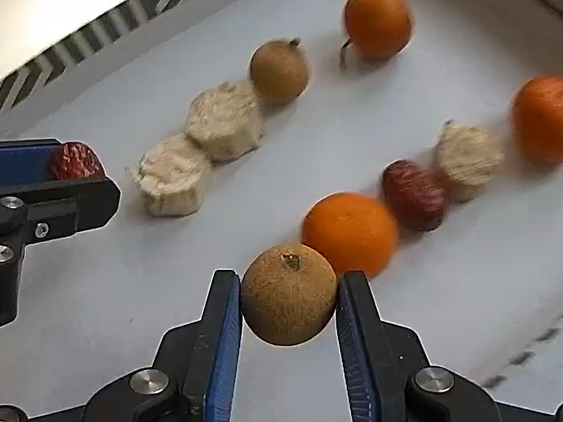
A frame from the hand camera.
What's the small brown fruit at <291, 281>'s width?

2.2 cm

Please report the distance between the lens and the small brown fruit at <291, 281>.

11.1 cm

